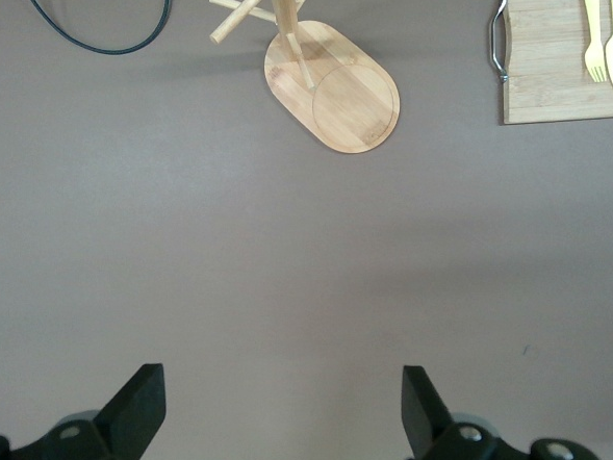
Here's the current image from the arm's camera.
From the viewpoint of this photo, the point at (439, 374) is 65.4 cm away.
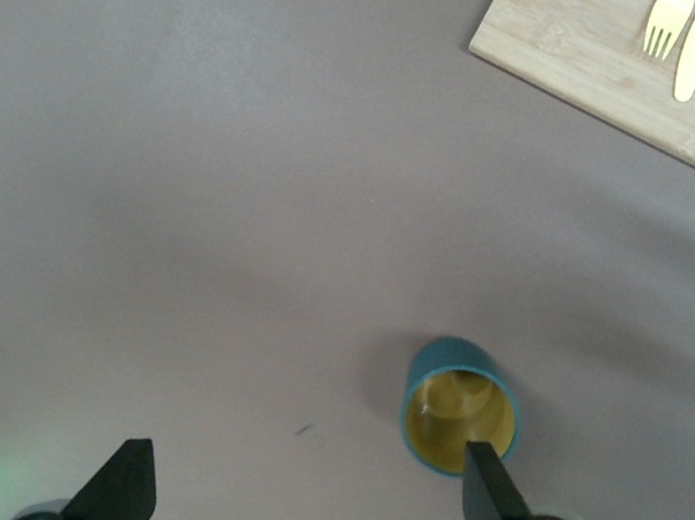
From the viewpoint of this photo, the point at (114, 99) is 48.7 cm away.
